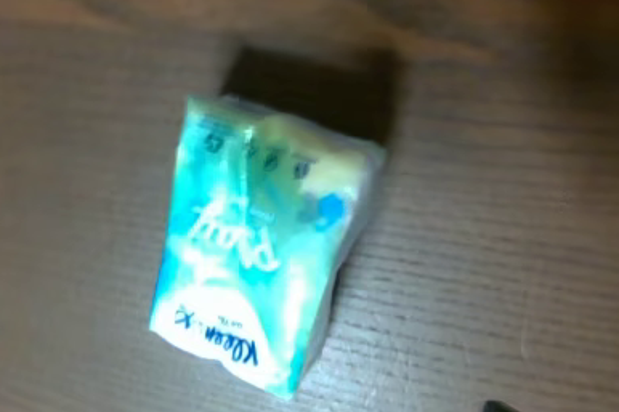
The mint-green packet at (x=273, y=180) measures 4.7 cm across.
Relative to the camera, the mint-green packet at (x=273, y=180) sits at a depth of 12.5 cm.
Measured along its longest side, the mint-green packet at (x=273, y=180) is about 7.0 cm.
